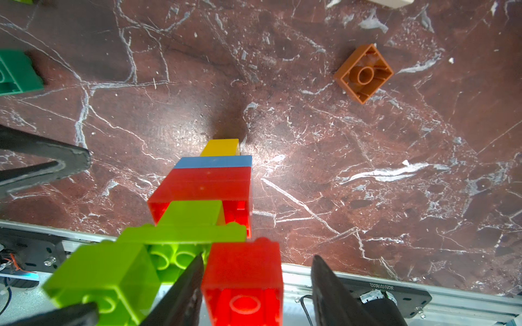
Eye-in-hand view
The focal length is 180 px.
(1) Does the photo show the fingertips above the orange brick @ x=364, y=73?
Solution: No
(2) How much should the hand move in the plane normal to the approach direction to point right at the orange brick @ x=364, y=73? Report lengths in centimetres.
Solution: 9.1 cm right / 8.0 cm up
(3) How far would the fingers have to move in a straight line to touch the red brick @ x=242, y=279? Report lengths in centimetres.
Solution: Roughly 2.4 cm
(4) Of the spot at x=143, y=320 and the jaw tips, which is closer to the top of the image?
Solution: The jaw tips
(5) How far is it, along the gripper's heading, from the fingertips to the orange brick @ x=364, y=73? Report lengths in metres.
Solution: Roughly 0.111 m
